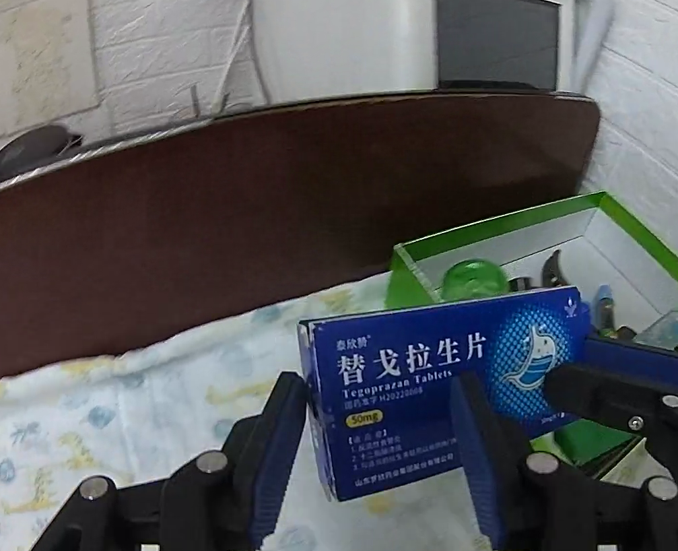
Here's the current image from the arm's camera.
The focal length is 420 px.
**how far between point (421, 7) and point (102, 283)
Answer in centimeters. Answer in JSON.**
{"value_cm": 28.4}

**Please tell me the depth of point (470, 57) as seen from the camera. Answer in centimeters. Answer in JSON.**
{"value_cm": 28.7}

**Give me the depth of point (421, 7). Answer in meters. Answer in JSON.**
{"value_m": 0.249}

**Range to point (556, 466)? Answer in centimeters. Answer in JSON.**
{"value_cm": 6.8}

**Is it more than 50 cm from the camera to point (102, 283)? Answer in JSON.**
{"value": false}

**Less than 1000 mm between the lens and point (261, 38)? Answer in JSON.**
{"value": true}

